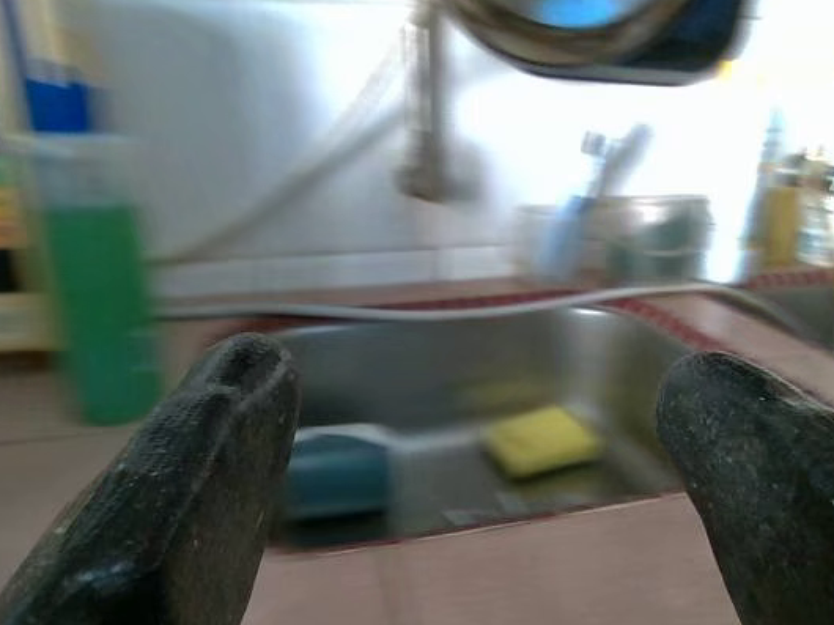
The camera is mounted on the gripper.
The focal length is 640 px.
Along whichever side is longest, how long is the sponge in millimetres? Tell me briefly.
117mm.
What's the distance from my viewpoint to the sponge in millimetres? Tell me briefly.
Depth: 635mm.
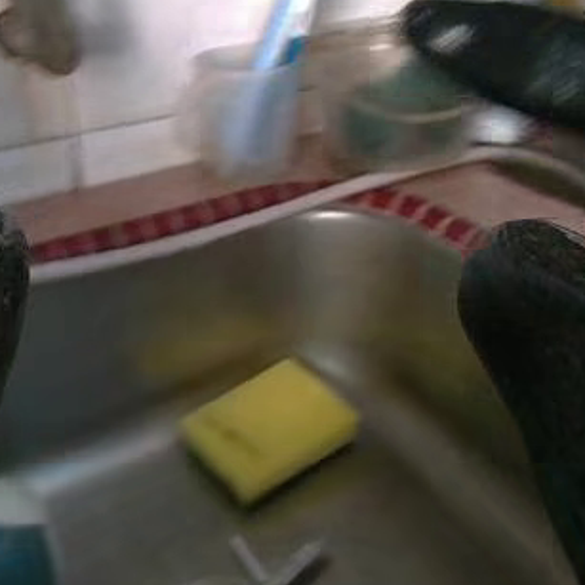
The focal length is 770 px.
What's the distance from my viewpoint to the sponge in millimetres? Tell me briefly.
Depth: 484mm.
